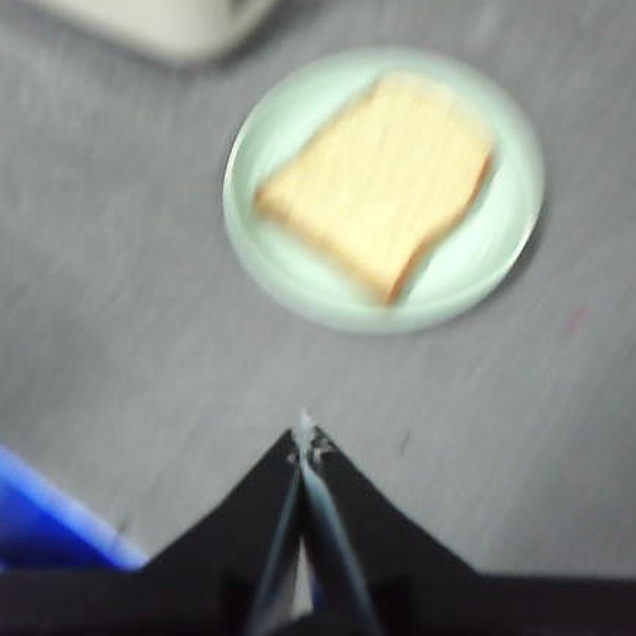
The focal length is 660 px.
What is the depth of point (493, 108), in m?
0.454
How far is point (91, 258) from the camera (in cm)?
43.0
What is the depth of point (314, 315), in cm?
41.0
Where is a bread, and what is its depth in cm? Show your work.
Pixel: (388, 175)
Opposite edges: (323, 127), (450, 230)
Apparent span = √((450 − 323)² + (230 − 127)²) = 164 px
True span ≈ 11.2 cm
Distance = focal length × true span ÷ apparent span = 660 × 11.2 ÷ 164 = 45.1 cm
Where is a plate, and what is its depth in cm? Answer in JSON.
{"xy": [473, 258], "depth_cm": 42.6}
